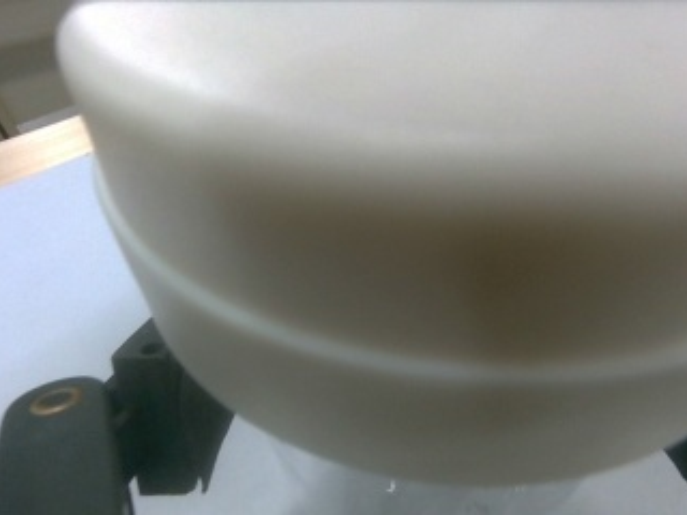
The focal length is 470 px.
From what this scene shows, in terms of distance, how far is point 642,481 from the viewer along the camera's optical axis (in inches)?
4.96

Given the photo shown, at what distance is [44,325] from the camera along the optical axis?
0.622ft

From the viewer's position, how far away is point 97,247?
0.220 meters

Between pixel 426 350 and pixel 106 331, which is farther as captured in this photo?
pixel 106 331

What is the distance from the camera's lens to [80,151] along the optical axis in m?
0.323

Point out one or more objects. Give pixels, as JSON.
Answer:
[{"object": "lid", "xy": [443, 215]}]

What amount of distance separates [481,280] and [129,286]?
188mm

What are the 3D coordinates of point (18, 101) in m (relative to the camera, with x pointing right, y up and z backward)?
(-0.784, 0.378, -1.192)

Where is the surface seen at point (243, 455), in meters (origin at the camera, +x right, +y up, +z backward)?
(-0.030, -0.060, -0.142)

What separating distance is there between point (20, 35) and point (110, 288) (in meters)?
1.255

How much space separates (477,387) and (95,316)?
18.4cm

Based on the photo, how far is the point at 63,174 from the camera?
0.264 meters

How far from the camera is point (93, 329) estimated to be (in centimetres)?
18.6

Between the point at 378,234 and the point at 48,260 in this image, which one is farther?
the point at 48,260

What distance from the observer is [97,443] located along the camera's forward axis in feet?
0.209

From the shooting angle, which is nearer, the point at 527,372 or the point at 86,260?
the point at 527,372

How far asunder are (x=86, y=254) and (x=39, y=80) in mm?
1250

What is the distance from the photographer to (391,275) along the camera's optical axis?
45 millimetres
